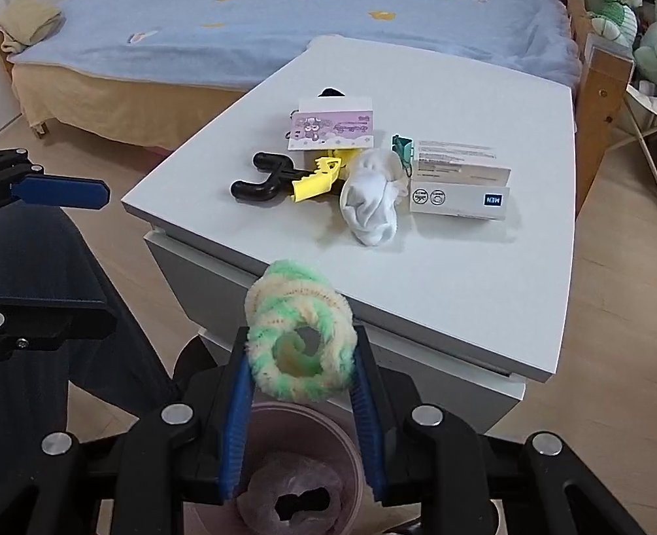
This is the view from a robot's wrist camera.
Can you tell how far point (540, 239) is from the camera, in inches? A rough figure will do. 10 inches
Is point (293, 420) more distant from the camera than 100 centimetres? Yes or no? no
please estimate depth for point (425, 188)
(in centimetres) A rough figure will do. 24 centimetres
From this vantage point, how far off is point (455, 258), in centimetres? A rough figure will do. 25 centimetres
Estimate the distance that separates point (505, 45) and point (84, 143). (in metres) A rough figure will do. 1.44 metres
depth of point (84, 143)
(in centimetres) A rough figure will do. 129 centimetres
